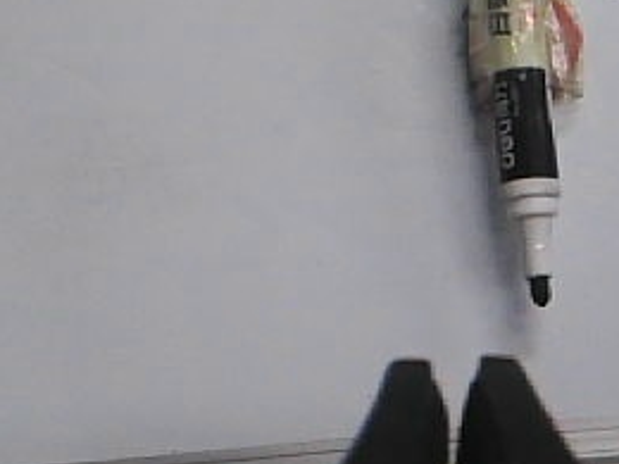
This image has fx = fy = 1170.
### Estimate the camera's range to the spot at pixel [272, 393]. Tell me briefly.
The camera is 29.3 cm from the spot at pixel [272, 393].

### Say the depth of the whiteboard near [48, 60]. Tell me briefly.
Maybe 31.8 cm.

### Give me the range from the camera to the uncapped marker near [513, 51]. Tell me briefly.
About 28.1 cm from the camera.

